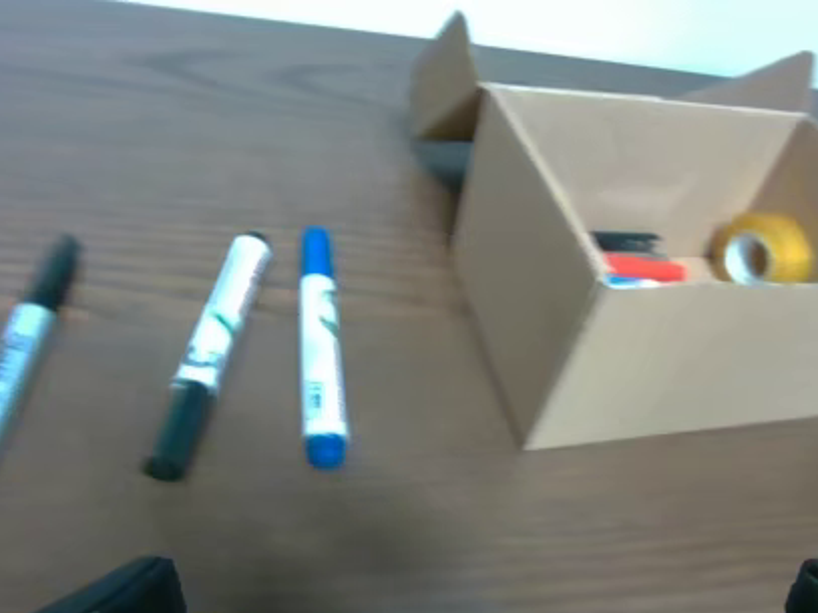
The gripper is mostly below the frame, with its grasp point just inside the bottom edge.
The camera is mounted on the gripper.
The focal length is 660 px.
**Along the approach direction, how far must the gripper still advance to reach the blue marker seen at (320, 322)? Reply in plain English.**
Estimated 19.8 cm.

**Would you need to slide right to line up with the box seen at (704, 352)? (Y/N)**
Y

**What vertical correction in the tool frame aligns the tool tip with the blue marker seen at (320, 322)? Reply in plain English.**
Move the gripper 4.0 cm down.

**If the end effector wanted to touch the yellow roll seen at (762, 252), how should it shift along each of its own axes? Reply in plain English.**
It's 16.4 cm to the right, 3.6 cm down and 29.5 cm forward in the gripper's frame.

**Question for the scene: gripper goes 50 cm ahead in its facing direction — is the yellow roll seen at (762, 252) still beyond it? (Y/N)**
N

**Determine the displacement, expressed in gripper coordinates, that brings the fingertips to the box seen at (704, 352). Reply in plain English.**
Using the gripper's own axes, the move from the fingertips to the box seen at (704, 352) is 9.0 cm to the right, 3.8 cm down and 16.4 cm forward.

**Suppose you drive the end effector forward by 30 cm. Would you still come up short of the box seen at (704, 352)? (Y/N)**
N

